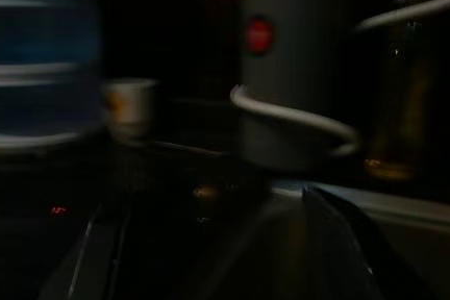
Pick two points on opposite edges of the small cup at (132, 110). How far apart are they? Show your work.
Actual size ≈ 6.9 cm
Opposite edges: (107, 110), (153, 110)
Apparent size = 153 - 107 = 46 px
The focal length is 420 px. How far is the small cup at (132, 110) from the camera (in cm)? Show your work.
Distance from the camera = focal length × actual size / apparent size = 420 × 6.9 / 46 = 63.0 cm
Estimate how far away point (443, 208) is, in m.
0.445
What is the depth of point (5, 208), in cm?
40.4
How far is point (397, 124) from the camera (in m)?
0.465
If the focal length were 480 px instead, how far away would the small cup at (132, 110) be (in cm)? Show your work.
Distance from the camera = focal length × actual size / apparent size = 480 × 6.9 / 46 = 72.0 cm
